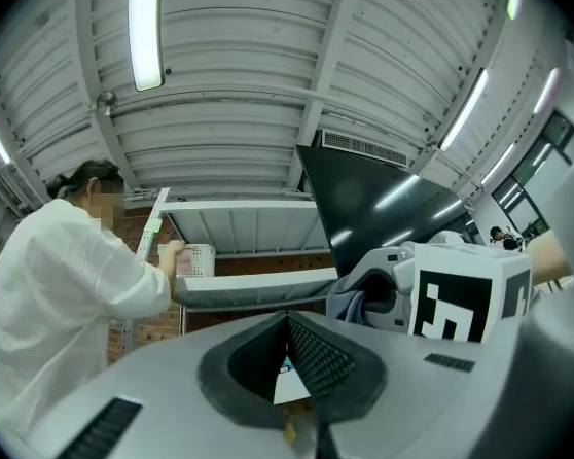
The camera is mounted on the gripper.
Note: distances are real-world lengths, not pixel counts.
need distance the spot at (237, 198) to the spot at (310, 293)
around 1237 mm
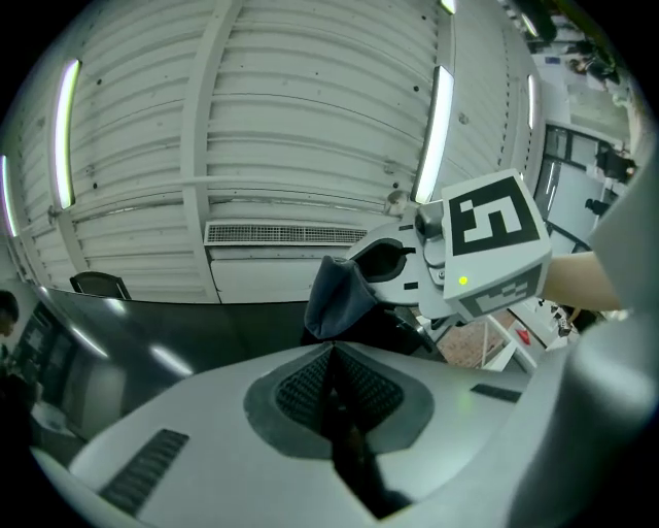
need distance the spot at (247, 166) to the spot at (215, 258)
around 722 mm
